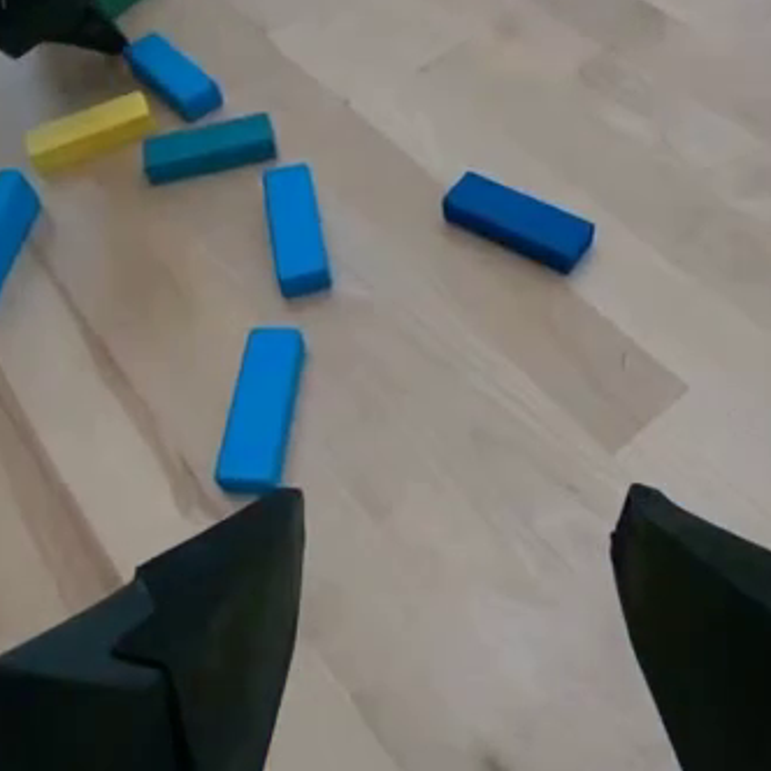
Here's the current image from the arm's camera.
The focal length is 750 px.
Question: Of the two objects the blue bar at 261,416 and the yellow block at 105,126, which is at the greater distance from the gripper's fingertips?
A: the blue bar
B: the yellow block
Answer: B

Question: On which side of the blue block at 535,228 do the gripper's jaws appear in the photo, left or right?
A: right
B: left
Answer: B

Question: Hey, can you tell whether the green rectangular block at 231,145 is left or right of the gripper in this picture?
A: left
B: right
Answer: A

Question: Relative to the blue block at 535,228, is the blue bar up or down in the image?
A: down
B: up
Answer: A

